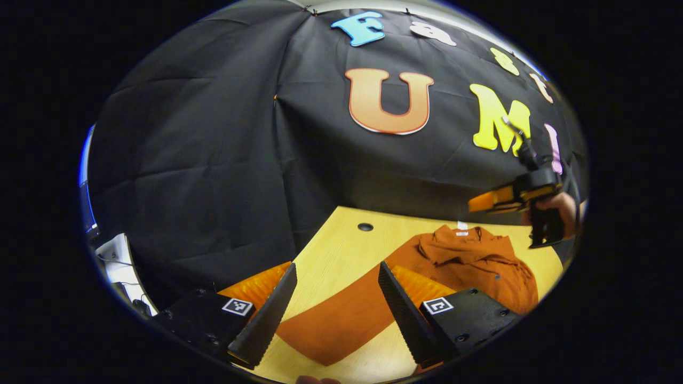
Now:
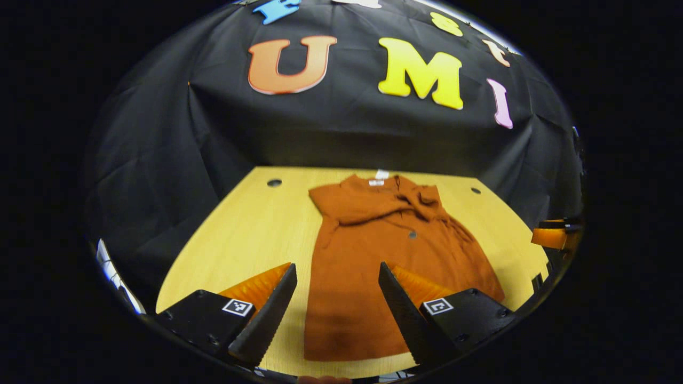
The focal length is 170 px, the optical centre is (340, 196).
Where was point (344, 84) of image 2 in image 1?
[445, 132]
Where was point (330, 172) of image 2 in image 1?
[415, 220]
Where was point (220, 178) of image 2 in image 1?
[297, 211]
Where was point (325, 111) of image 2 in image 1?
[426, 160]
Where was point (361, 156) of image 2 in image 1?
[447, 206]
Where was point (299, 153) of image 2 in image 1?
[391, 198]
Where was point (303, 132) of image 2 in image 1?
[402, 177]
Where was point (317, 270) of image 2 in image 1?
hidden
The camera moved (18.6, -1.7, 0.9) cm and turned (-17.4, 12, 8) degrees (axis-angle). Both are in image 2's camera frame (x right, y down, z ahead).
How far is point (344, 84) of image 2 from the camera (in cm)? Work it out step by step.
In image 1: (445, 132)
Lens distortion: too large to triangulate
Estimated depth ≈ 40.2 cm
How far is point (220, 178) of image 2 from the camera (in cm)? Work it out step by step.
In image 1: (297, 211)
Lens distortion: too large to triangulate
Estimated depth ≈ 58.4 cm
